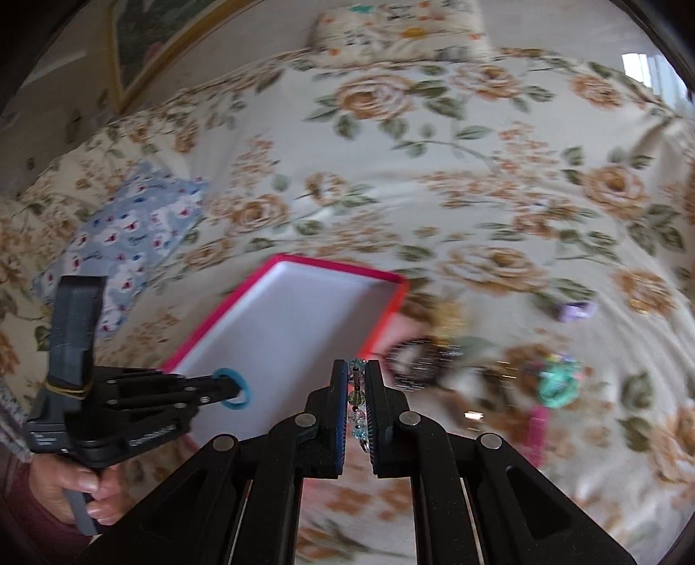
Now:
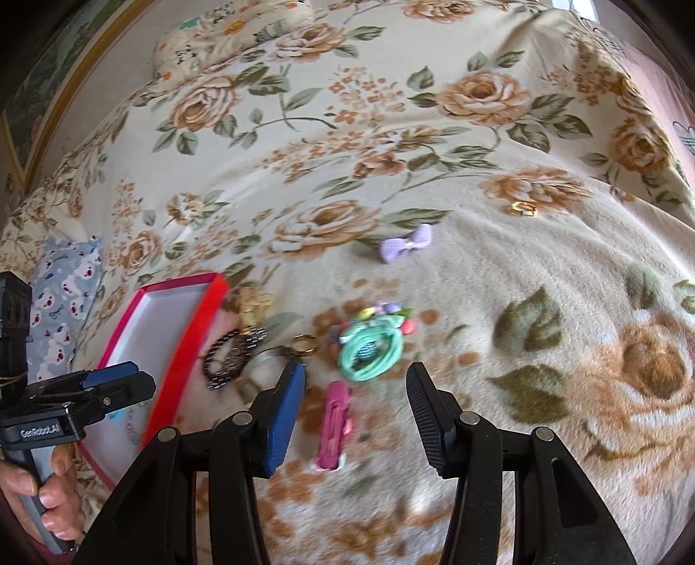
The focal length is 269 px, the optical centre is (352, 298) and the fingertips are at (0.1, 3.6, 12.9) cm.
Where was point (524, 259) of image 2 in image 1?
[639, 347]
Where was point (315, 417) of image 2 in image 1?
[516, 430]
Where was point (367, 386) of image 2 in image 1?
[552, 412]
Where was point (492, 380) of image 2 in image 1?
[618, 421]
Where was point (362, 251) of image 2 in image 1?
[538, 304]
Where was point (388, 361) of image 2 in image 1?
[569, 397]
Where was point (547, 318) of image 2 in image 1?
[646, 389]
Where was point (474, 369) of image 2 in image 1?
[610, 412]
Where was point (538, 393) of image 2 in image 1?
[638, 433]
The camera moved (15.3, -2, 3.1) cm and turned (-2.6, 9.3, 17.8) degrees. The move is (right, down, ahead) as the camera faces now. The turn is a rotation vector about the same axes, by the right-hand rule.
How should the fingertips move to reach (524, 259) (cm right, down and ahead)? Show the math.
Match in image 1: (639, 347)
Lens distortion: too large to triangulate
Depth by eye ≈ 18.0 cm
Right of the camera ≈ 13.7 cm
Down from the camera ≈ -3.1 cm
From the fingertips = (right, down, depth) − fingertips = (13.7, -3.1, 18.0) − (0.1, 3.6, 12.9) = (13.6, -6.7, 5.1) cm
Is that point where the fingertips would close? no
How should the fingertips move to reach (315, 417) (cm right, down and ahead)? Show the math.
Match in image 1: (516, 430)
Lens distortion: too large to triangulate
Depth by eye ≈ 16.1 cm
Right of the camera ≈ -2.4 cm
Down from the camera ≈ 7.7 cm
From the fingertips = (right, down, depth) − fingertips = (-2.4, 7.7, 16.1) − (0.1, 3.6, 12.9) = (-2.5, 4.1, 3.2) cm
Is that point where the fingertips would close? no
